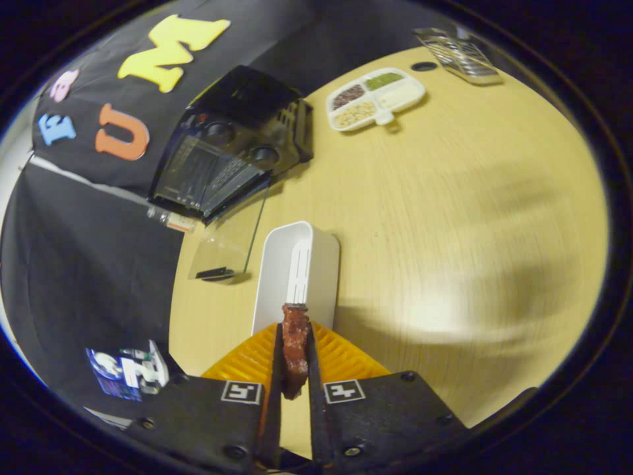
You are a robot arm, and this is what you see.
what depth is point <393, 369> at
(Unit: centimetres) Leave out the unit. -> 13.2
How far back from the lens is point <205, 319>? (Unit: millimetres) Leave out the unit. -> 383
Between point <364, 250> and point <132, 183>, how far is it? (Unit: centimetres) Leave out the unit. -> 114.4
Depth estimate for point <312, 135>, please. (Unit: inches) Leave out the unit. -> 13.7
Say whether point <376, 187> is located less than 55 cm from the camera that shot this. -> Yes.
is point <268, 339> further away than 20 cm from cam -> No.
